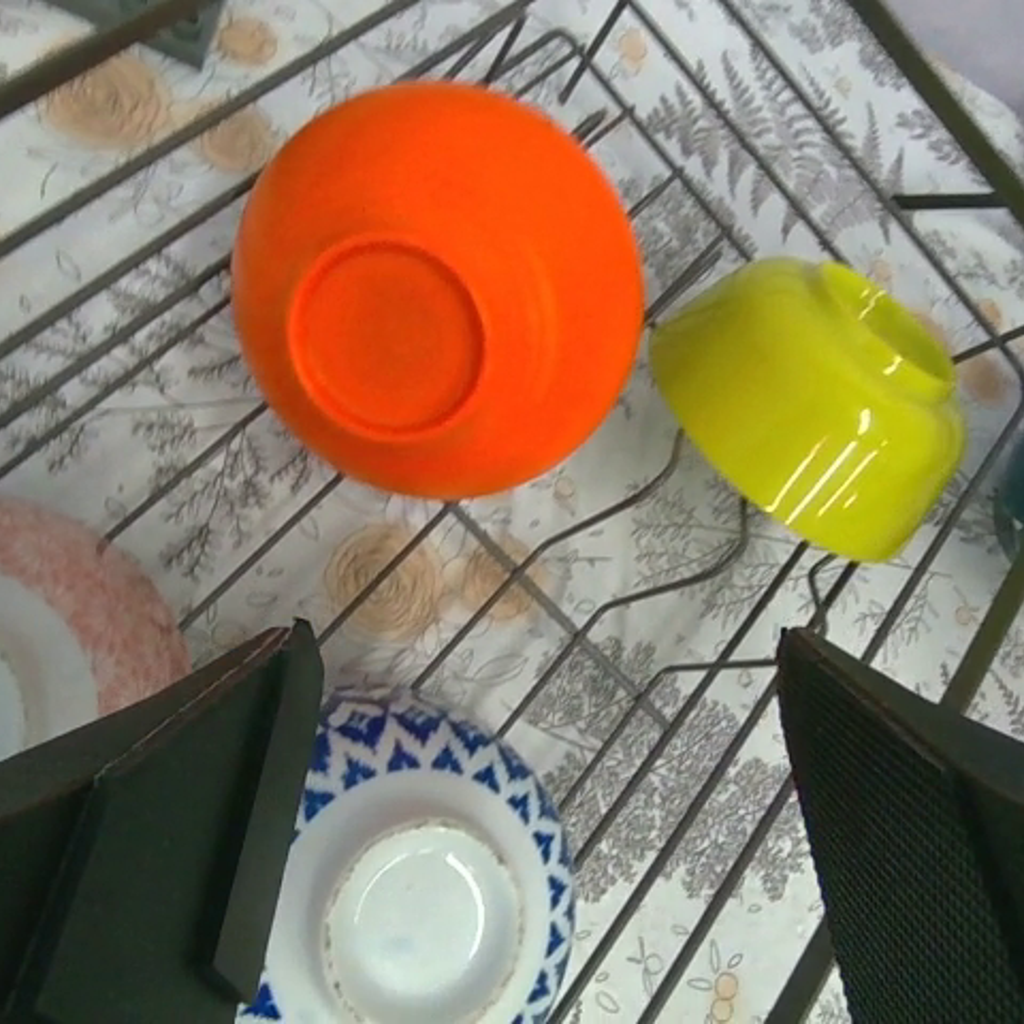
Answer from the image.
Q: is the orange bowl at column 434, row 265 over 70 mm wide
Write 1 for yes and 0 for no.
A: 1
